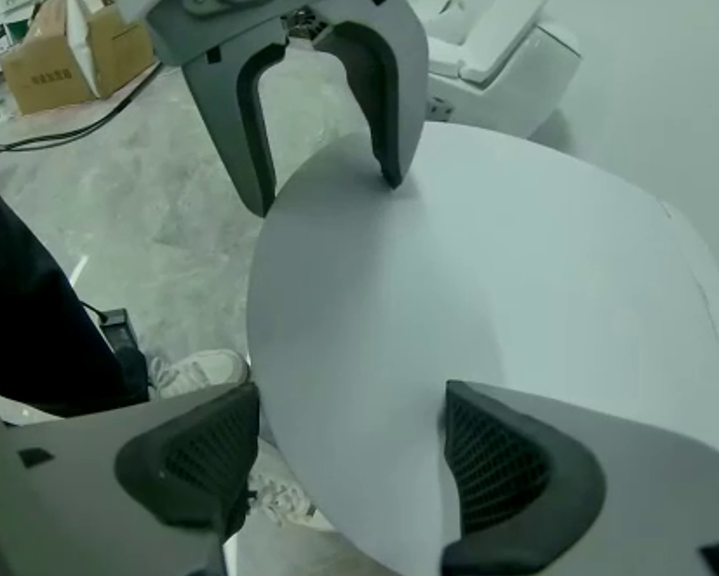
How far back from the lens is the surface at (x=399, y=159)?
1. 142 mm
2. 254 mm
Answer: 1
How far back from the lens is the surface at (x=427, y=141)?
1. 69 mm
2. 137 mm
Answer: 2
How far back from the lens is the surface at (x=408, y=126)?
1. 130 mm
2. 62 mm
3. 274 mm
Answer: 1
